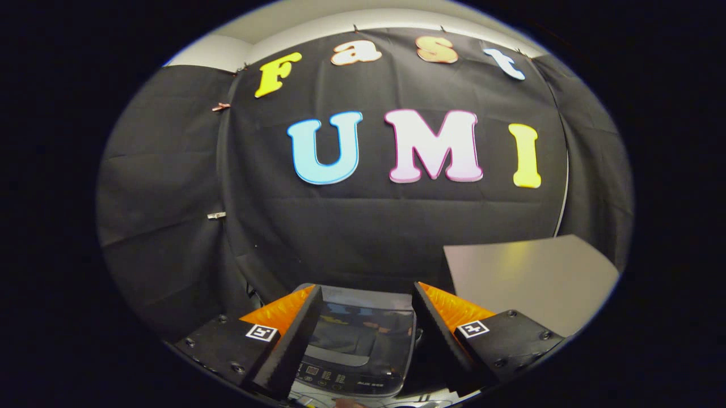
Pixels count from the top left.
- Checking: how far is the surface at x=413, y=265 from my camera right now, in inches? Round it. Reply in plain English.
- The surface at x=413, y=265 sits 29 inches from the camera.
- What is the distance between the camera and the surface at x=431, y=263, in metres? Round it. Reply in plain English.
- The distance from the camera to the surface at x=431, y=263 is 0.72 metres.
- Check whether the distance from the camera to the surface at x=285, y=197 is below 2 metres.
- Yep
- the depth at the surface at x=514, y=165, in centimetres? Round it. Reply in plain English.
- The surface at x=514, y=165 has a depth from the camera of 56 centimetres.
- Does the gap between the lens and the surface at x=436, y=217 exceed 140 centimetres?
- Nope
